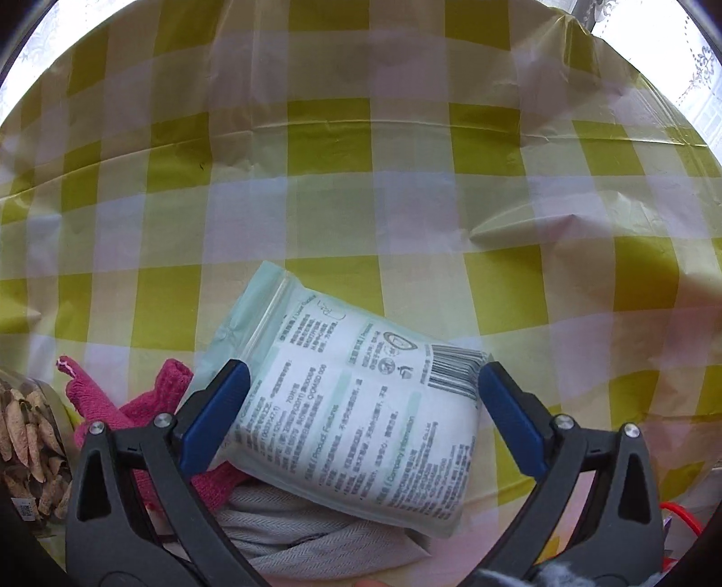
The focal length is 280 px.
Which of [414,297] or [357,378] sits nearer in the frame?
[357,378]

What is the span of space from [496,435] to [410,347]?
0.09 meters

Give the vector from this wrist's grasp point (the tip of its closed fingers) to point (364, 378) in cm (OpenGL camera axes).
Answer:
(-0.1, 0.2, 3.4)

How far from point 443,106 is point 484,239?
0.10 m

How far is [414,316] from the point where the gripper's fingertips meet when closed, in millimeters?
40

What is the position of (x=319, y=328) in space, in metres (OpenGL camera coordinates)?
(-0.019, -0.020, -0.116)

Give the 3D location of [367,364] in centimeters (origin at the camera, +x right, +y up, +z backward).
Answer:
(0.1, -3.1, -10.1)

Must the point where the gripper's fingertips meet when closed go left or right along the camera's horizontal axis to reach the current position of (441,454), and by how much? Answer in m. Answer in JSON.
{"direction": "right", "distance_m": 0.025}

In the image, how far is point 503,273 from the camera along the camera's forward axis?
0.545 feet

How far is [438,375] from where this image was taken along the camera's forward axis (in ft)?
0.33

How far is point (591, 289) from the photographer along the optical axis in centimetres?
14.3

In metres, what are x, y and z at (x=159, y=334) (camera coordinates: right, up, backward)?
(-0.129, -0.034, -0.136)

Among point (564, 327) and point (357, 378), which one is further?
point (564, 327)

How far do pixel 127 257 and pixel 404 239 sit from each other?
19.8cm

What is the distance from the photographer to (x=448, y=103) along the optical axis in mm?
164

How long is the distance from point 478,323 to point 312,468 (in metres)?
0.12

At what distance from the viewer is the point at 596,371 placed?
0.460 feet

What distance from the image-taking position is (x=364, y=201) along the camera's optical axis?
0.556 ft

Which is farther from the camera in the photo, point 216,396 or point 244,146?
point 244,146

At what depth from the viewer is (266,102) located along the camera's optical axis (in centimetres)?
15.0

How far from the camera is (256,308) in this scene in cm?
12.9

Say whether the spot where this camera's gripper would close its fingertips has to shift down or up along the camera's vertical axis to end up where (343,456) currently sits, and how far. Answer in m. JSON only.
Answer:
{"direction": "down", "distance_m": 0.021}

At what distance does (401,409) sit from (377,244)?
10.2 centimetres

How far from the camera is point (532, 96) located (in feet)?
0.49

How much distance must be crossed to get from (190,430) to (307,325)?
0.223 feet
